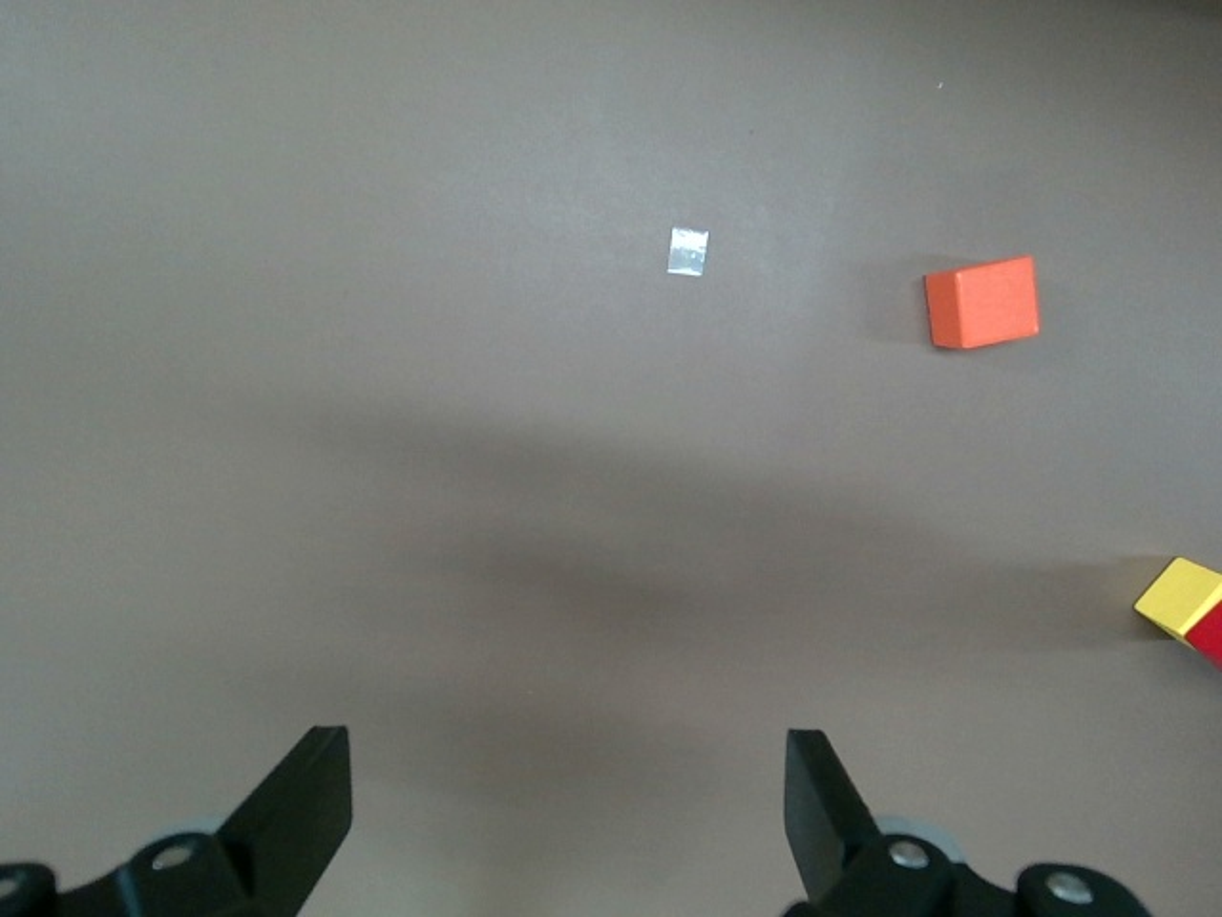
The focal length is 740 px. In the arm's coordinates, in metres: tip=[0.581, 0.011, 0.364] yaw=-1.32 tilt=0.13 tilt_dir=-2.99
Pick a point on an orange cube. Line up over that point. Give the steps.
Orange cube: pixel (982, 304)
Going straight down, the gripper lands at: (608, 439)
Offset right in the picture ≈ 0.239 m
Offset up in the picture ≈ 0.090 m
Picture right, in the arm's axes = (cos(yaw), sin(yaw)) = (cos(-1.32), sin(-1.32)) = (0.248, -0.969)
Picture up, in the arm's axes = (-sin(yaw), cos(yaw)) = (0.969, 0.248)
Move = offset right * picture right + offset up * picture up = 0.239 * (0.248, -0.969) + 0.090 * (0.969, 0.248) = (0.146, -0.209) m
Target = tip + move = (0.581, 0.011) + (0.146, -0.209) = (0.727, -0.198) m
Length of the move = sqrt(0.146^2 + (-0.209)^2) = 0.255 m
Lined up to begin with (within 0.02 m)? 0.255 >= 0.02, so no
